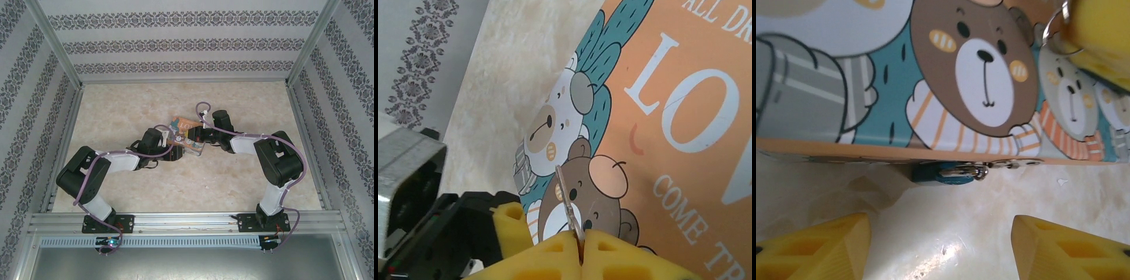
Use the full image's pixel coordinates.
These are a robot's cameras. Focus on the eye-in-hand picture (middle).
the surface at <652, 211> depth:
9 centimetres
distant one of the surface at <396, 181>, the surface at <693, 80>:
The surface at <396, 181>
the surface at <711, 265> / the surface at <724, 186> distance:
2 centimetres
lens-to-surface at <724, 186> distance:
8 centimetres
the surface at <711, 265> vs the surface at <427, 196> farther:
The surface at <427, 196>
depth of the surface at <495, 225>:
19 centimetres
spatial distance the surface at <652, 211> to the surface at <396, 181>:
9 centimetres
